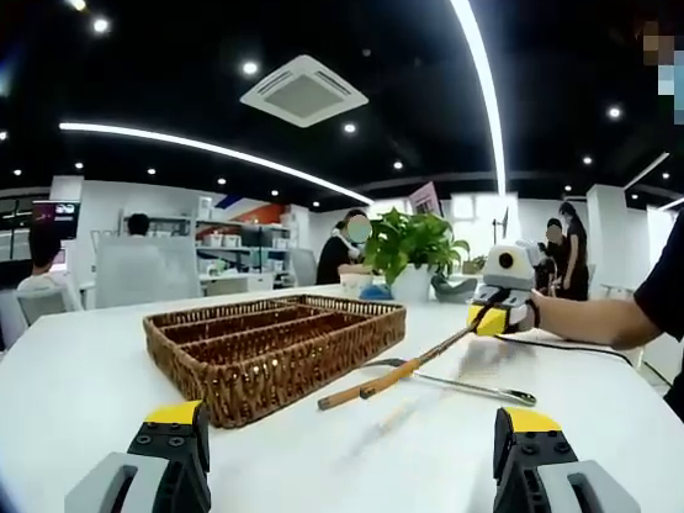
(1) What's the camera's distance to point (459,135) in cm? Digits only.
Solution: 298
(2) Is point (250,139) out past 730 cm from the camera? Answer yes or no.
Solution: No.
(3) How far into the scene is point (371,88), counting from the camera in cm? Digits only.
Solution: 224
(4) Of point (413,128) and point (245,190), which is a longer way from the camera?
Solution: point (245,190)
